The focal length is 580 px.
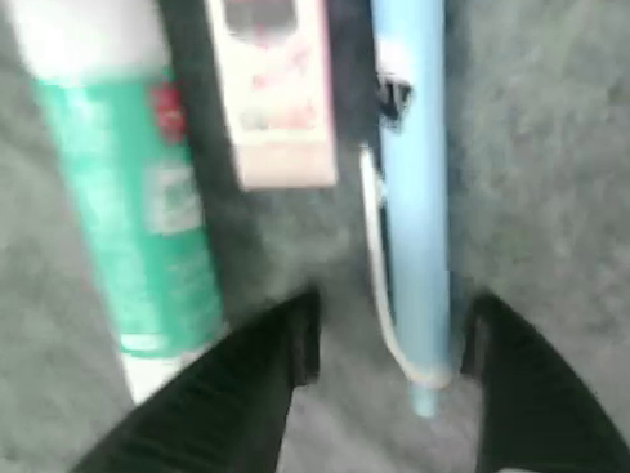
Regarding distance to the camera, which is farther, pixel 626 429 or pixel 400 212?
pixel 626 429

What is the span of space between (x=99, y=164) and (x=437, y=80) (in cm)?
5.6

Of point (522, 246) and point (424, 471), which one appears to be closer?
point (522, 246)

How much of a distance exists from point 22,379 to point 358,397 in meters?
0.076

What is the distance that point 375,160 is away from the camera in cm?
10.7

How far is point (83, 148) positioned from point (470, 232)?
7.1 centimetres

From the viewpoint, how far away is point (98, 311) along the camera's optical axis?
5.07 inches

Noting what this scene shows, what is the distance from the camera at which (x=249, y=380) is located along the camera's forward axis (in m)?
0.101

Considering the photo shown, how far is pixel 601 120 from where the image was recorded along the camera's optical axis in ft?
0.331

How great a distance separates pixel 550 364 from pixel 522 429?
0.72 inches

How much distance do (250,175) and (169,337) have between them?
36 mm

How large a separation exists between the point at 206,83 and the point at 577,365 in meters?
0.098

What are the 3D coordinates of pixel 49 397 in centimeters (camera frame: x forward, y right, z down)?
(14.1, -6.1, 3.7)

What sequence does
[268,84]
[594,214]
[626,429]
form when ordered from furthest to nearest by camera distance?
[626,429] → [594,214] → [268,84]

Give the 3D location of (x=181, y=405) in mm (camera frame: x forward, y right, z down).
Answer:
(95, -21, 26)

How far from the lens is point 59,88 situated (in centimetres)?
9.0

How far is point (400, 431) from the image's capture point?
0.138m

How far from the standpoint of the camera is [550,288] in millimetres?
118

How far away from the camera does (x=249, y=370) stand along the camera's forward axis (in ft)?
0.340

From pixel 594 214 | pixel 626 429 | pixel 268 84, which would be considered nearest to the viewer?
pixel 268 84

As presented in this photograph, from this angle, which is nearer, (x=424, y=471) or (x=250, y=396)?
(x=250, y=396)

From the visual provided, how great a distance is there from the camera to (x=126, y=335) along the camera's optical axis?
11.1cm

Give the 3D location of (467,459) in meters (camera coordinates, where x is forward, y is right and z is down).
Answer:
(0.141, 0.037, 0.054)
